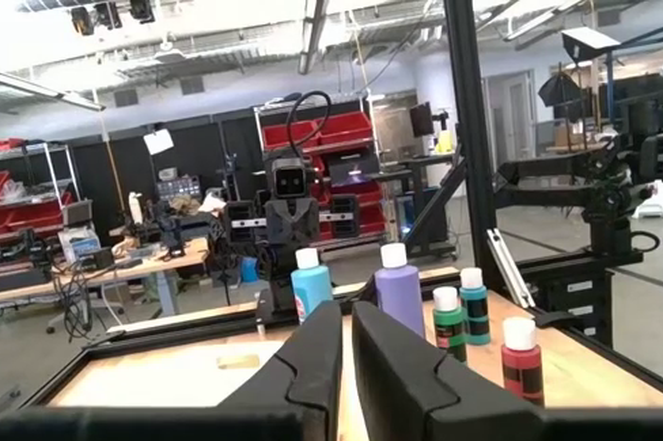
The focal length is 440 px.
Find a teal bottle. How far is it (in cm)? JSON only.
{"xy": [473, 291], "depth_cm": 57.6}
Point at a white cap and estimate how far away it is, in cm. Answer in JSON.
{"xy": [518, 326], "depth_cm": 39.9}
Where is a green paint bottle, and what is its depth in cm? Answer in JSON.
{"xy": [446, 303], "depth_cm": 51.8}
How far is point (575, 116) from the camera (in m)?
4.781
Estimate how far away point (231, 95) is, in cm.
481.0
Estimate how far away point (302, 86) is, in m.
4.860
